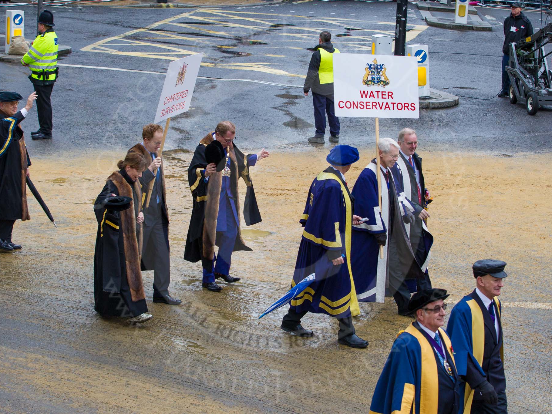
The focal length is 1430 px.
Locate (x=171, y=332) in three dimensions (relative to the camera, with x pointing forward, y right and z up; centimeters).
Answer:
(1275, -94, -112)

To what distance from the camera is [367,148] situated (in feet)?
84.4

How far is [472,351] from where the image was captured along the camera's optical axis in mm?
9100

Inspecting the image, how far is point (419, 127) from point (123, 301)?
1664 cm

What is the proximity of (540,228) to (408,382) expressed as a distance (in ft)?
35.9

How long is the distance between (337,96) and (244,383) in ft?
14.1

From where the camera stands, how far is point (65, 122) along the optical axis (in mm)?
27646

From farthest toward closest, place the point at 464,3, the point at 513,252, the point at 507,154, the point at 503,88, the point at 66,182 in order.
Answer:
the point at 464,3
the point at 503,88
the point at 507,154
the point at 66,182
the point at 513,252

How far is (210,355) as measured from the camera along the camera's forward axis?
1198 cm

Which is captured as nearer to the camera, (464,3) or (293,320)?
(293,320)

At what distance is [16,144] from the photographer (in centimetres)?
1618

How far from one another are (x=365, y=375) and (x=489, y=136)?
55.1ft

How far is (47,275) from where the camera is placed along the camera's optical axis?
1496 centimetres

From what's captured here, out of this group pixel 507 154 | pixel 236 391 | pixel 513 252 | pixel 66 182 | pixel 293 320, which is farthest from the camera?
pixel 507 154

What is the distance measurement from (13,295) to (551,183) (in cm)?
1078

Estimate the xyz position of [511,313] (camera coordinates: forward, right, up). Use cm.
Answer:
(1400, 231, -105)

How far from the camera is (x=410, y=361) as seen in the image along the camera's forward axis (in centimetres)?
811

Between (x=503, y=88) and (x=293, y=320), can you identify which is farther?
(x=503, y=88)

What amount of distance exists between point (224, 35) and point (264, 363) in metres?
36.3

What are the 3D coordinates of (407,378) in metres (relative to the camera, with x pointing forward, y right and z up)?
(8.01, 0.74, -0.97)

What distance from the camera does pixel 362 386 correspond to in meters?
11.2

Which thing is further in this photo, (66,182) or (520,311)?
(66,182)

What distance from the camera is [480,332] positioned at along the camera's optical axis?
30.0 feet
